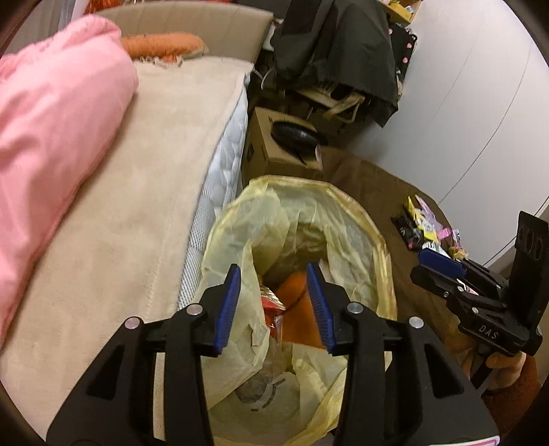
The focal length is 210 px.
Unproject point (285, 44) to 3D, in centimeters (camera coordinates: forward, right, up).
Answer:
(72.1, 6.5, 80.8)

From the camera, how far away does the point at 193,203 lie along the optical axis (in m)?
0.21

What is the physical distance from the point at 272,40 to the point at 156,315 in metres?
1.18

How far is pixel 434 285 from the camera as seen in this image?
131mm

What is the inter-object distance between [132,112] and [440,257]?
508mm

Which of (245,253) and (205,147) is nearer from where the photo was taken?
(245,253)

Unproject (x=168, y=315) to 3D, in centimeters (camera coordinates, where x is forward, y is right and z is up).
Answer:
(13.7, -8.0, -7.5)

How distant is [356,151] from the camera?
1530 mm

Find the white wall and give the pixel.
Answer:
(480, 103)

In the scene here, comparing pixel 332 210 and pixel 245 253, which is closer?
pixel 245 253

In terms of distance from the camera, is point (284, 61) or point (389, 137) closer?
point (284, 61)

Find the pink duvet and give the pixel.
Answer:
[51,137]

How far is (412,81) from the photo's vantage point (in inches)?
35.79

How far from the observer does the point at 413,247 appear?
0.29 meters

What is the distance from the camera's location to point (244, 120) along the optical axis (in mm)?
414

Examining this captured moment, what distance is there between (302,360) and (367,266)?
14.3 centimetres

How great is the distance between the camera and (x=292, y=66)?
76.5 centimetres

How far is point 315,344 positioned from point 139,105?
49.0cm

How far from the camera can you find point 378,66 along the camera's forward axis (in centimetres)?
67.4
